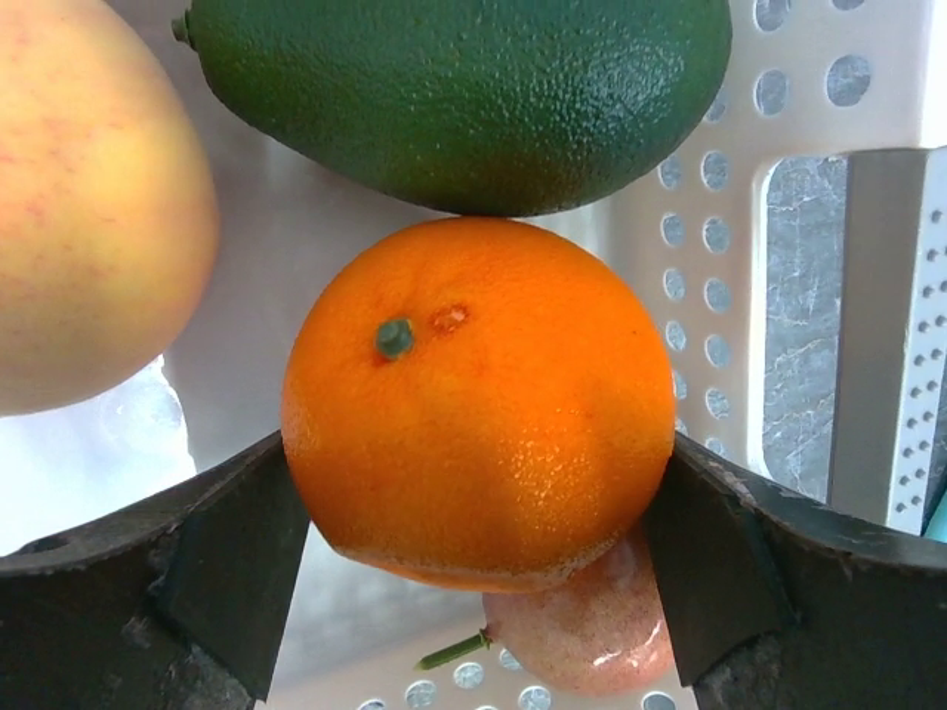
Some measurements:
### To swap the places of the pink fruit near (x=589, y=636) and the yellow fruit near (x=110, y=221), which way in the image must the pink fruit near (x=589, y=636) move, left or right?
left

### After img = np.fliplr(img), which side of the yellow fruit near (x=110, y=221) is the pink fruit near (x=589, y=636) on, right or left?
left

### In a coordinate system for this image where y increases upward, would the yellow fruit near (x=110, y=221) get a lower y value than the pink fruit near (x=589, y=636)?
no

